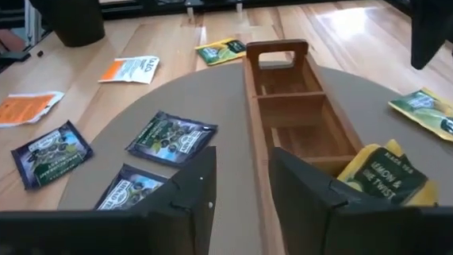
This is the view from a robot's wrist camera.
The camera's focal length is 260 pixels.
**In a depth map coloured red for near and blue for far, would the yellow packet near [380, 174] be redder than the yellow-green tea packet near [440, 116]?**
yes

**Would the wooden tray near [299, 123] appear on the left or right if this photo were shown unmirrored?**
right

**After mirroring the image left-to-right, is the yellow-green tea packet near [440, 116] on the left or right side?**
left

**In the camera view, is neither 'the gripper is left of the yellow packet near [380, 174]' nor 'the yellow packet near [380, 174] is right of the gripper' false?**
yes

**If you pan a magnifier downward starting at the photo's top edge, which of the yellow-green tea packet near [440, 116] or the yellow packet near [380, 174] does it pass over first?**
the yellow-green tea packet

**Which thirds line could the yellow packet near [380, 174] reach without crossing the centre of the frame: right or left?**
right

